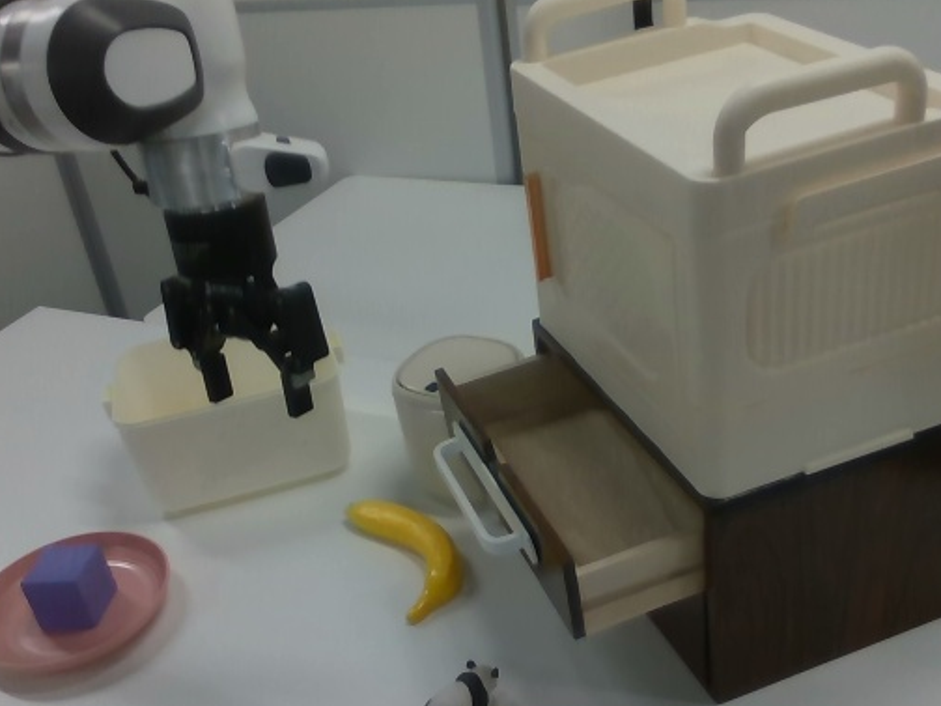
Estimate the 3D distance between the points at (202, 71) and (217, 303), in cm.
17.7
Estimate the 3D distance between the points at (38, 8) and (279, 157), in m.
0.180
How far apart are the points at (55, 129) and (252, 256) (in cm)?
16.8
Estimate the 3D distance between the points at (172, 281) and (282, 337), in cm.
11.0
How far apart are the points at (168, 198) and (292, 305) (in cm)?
11.3
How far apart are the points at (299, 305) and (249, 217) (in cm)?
7.2
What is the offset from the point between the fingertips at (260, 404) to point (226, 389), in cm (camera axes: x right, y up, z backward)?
-3.3, 1.3, -2.6
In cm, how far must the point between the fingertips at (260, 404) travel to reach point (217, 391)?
4.4
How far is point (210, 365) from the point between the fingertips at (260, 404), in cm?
5.4
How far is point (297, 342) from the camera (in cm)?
83.0
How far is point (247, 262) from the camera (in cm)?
82.7
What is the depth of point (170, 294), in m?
0.895
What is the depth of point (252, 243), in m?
0.828
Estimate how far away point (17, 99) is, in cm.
70.0
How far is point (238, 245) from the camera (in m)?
0.820
